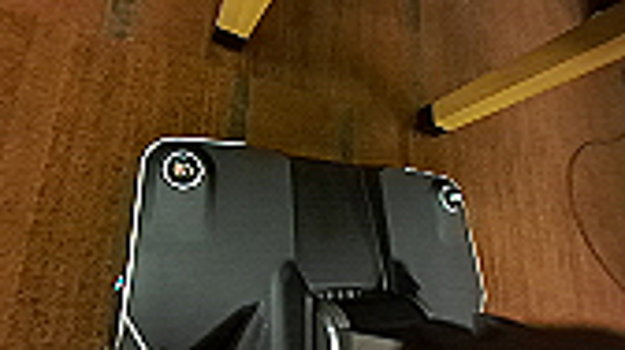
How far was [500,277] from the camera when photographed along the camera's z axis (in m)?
1.204

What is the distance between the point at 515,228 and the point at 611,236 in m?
0.756

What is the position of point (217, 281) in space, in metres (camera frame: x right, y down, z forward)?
(-0.133, 0.149, 0.474)

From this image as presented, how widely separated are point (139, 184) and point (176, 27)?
53.9 cm

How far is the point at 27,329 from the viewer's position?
0.583 m

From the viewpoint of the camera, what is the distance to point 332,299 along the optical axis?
546 mm

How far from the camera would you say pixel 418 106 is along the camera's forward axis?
118.9 centimetres

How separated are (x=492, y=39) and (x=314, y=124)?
1071 mm

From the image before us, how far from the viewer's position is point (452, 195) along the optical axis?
71.9 centimetres

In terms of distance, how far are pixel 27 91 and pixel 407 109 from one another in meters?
1.018

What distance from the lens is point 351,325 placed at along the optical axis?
42.5cm

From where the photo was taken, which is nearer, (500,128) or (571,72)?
(571,72)

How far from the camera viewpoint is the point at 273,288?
19.51 inches

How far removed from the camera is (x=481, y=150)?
1.310 metres

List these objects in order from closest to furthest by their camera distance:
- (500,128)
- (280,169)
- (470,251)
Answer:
(280,169)
(470,251)
(500,128)

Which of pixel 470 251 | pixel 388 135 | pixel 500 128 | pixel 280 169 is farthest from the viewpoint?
pixel 500 128

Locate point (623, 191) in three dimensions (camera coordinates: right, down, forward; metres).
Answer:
(1.652, 0.089, 1.794)

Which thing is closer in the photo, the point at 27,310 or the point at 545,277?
the point at 27,310

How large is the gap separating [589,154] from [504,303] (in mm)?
1058

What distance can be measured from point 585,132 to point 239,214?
6.494ft

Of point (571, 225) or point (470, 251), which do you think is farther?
point (571, 225)

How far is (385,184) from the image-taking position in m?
0.661

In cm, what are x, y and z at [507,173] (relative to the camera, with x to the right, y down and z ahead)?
(78.6, -0.8, 135.8)
